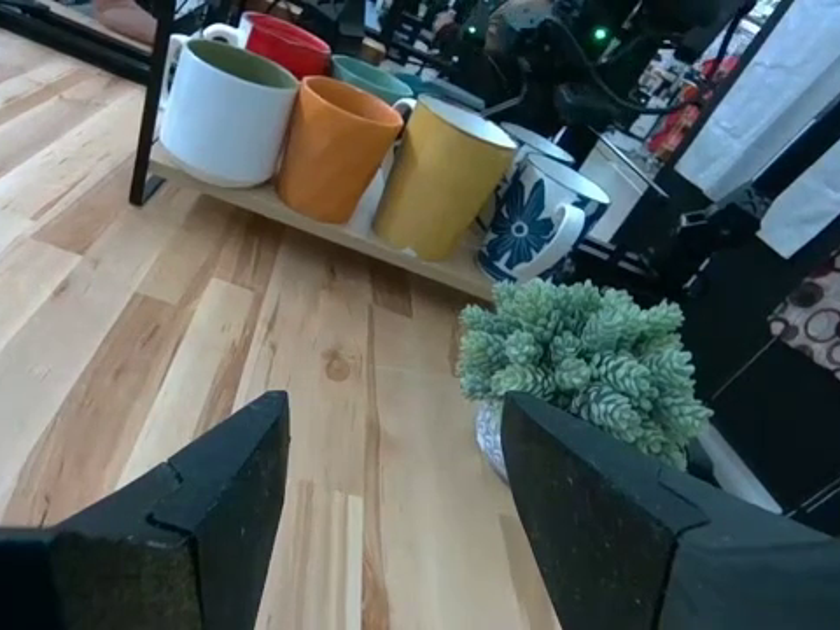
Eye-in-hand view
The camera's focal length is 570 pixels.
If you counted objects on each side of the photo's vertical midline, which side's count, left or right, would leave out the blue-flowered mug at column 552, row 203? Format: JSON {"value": "left"}
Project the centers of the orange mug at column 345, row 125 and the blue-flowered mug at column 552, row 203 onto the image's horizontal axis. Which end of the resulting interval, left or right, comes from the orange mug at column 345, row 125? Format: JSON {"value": "left"}
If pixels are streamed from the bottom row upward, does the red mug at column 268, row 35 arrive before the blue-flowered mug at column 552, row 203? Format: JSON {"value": "no"}
